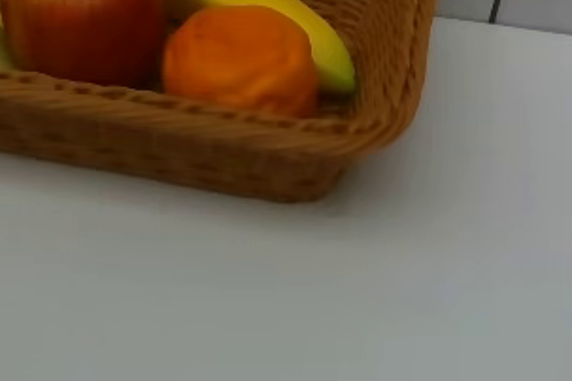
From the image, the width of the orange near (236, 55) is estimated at 3 inches.
